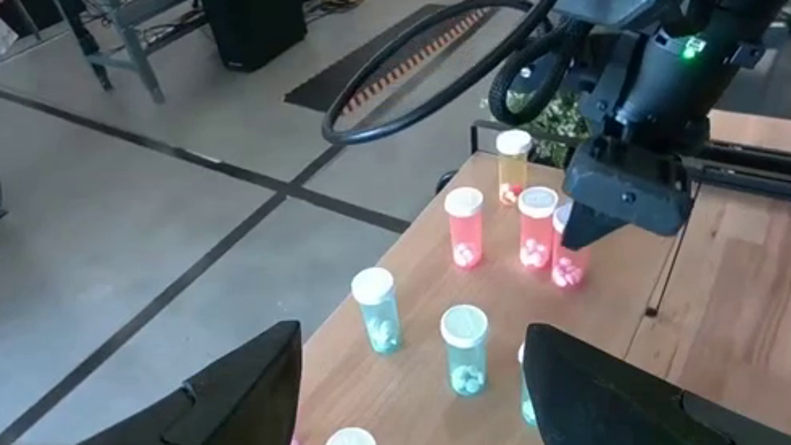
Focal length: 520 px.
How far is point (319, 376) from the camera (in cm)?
35.9
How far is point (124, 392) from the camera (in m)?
1.612
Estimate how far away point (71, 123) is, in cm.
314.1
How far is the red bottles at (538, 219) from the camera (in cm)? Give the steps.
True size ≈ 6.2 cm
Endpoints: (538, 186), (538, 268)
Size in pixels = 268 - 186 = 82 px
Distance = focal length × true size / size in pixels = 520 × 6.2 / 82 = 39.3 cm
